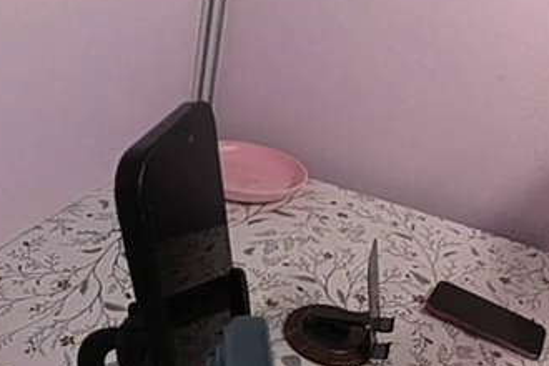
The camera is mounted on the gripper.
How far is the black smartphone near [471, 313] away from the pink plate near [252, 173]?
407 mm

